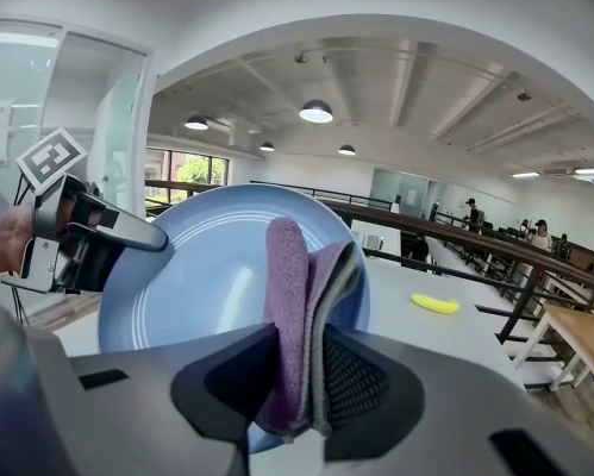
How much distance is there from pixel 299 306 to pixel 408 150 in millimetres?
7197

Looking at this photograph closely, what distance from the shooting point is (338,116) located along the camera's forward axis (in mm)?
5168

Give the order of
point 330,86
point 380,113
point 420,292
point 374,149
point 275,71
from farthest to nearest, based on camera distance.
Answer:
point 374,149, point 380,113, point 330,86, point 275,71, point 420,292

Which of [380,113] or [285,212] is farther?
[380,113]

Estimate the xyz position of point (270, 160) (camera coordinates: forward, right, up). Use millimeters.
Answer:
(7066, -1093, 3221)

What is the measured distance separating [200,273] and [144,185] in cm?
215.2

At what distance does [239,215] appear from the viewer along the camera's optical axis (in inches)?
8.71

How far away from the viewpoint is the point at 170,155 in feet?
15.64

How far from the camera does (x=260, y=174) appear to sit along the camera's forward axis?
24.190 ft

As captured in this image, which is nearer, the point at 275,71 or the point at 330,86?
the point at 275,71

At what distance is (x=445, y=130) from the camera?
12.709ft

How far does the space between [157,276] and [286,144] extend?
7512mm

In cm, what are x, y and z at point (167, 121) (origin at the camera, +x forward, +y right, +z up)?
(379.5, -354.3, 314.3)

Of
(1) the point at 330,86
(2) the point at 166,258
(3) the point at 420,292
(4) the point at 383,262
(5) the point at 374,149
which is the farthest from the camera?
(5) the point at 374,149

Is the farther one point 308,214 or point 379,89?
point 379,89

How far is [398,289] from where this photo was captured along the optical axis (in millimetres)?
595

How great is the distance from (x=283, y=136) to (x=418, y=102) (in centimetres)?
483.0

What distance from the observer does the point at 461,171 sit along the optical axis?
4.75 meters

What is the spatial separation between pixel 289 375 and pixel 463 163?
7799mm

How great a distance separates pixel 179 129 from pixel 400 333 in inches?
245.28

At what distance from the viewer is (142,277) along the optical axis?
17.3 centimetres

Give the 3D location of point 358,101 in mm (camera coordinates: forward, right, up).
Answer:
(4173, 1707, 3831)

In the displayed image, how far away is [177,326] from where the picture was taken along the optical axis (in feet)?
0.57
